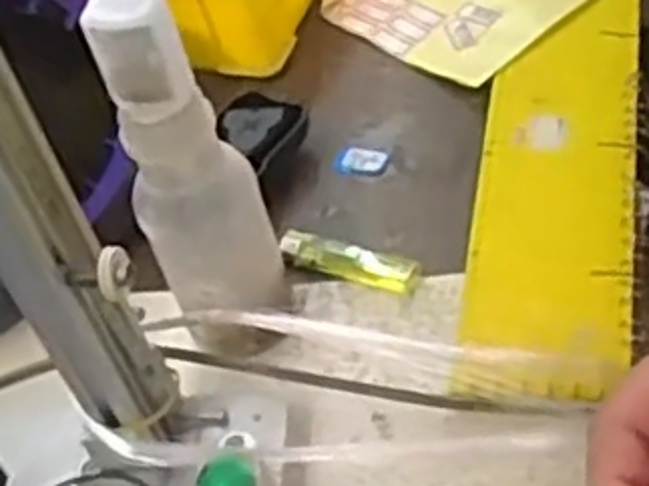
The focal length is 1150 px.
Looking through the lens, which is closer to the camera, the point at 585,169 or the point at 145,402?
the point at 145,402

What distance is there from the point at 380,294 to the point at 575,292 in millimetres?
99

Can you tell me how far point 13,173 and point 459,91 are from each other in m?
0.341

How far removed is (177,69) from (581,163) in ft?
0.783

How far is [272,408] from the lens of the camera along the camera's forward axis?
53.2 centimetres

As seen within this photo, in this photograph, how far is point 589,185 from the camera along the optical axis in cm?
59.0

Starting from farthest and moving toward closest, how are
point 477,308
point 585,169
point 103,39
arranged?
point 585,169 > point 477,308 > point 103,39

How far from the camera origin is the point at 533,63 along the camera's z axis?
0.660 meters

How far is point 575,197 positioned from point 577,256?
0.132 ft

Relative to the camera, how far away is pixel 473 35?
696mm

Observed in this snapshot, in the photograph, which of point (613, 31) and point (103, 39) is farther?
point (613, 31)

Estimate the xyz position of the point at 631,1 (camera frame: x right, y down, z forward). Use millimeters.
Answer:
(183, -144, 682)

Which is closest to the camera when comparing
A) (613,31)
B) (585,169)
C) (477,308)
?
(477,308)

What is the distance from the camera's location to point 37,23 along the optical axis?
22.03 inches

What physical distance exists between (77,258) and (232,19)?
0.969ft

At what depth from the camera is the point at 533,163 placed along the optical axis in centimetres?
61.1

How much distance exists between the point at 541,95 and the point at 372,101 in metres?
0.101

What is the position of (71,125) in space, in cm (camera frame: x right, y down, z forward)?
(-13.0, -6.0, 59.4)

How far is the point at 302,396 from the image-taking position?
0.537 m

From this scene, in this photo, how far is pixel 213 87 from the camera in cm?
72.6

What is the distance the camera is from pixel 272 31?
69.5 centimetres

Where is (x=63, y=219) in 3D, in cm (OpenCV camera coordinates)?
(-9.5, -0.8, 42.2)
